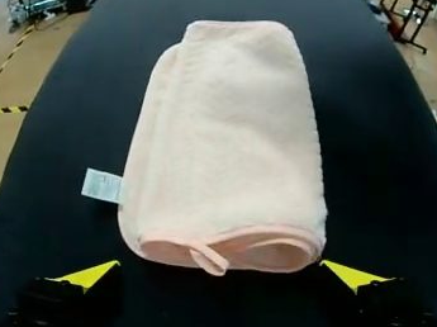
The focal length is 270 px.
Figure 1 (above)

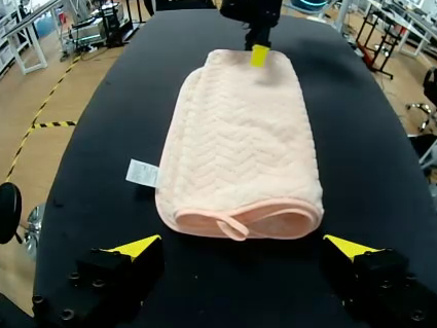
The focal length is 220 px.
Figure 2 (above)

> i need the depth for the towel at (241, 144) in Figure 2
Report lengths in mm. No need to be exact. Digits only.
271
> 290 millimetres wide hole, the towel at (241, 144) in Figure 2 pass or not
yes
